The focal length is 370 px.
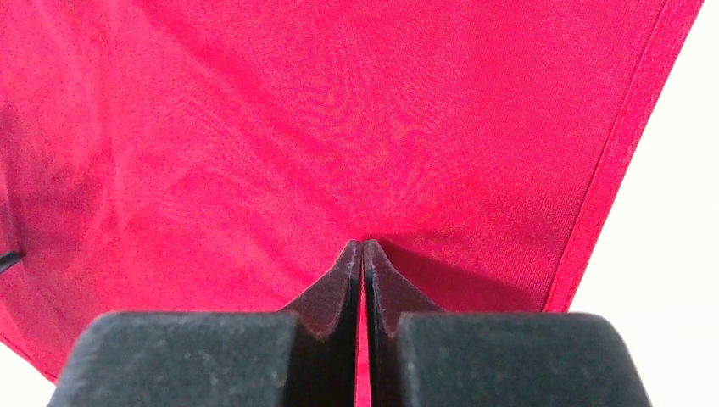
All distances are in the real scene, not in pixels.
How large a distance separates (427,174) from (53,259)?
268 mm

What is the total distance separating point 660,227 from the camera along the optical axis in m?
0.112

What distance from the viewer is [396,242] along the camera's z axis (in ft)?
0.481

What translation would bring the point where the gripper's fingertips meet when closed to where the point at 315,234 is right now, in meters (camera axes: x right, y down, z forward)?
(-0.020, -0.004, 0.011)

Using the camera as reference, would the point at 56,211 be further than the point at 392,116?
Yes

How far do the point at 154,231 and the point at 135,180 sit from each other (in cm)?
2.9

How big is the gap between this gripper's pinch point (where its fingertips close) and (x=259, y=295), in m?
0.067

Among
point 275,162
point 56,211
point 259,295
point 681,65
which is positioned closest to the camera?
point 681,65

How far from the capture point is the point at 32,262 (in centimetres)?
26.1

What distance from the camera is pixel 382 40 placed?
0.432 feet

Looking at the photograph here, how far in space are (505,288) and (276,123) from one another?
11.2cm

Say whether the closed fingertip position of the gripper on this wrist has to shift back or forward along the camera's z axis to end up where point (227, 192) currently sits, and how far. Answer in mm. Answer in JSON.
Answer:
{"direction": "forward", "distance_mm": 25}

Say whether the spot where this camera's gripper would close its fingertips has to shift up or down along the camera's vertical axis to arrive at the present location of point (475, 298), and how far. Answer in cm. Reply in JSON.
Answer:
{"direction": "down", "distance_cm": 1.9}

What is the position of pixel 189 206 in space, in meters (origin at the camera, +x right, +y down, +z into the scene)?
(-0.090, -0.002, 0.187)

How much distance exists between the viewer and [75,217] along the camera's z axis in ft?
0.748

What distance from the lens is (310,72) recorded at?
0.145 m

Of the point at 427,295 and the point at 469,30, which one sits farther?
the point at 427,295

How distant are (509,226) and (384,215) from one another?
0.046m

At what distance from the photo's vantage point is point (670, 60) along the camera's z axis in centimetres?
10.1

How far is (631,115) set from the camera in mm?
108

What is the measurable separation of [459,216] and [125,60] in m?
0.180

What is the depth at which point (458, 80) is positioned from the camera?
0.125 metres

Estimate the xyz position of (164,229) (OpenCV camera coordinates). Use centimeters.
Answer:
(-10.9, 1.1, 19.8)

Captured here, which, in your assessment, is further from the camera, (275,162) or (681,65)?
(275,162)

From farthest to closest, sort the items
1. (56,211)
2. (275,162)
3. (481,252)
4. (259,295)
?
(56,211) > (259,295) > (275,162) > (481,252)

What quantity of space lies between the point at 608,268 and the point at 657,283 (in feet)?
0.047

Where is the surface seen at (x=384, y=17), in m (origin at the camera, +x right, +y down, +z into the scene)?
(0.006, -0.068, 0.129)
